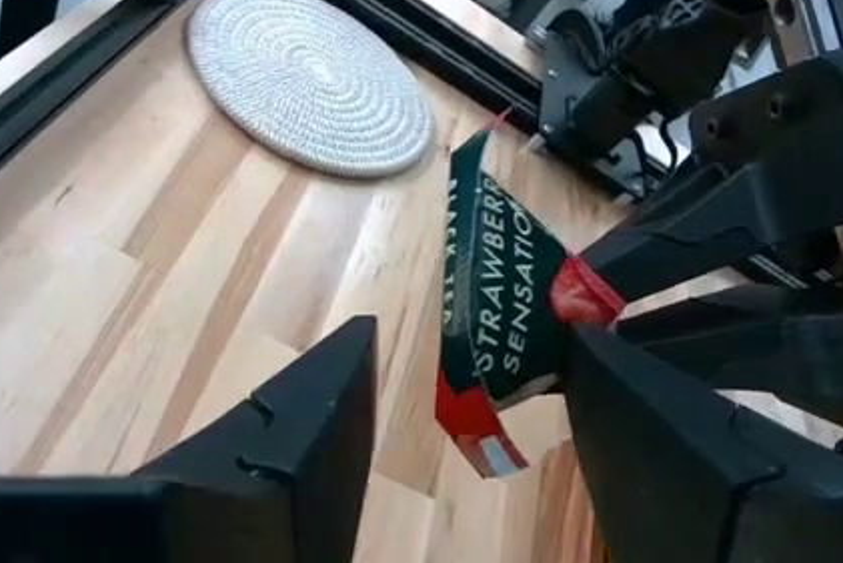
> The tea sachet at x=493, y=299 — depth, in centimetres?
10.0 cm
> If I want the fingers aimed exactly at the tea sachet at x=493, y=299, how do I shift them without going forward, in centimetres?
right 0.1 cm, then up 1.2 cm
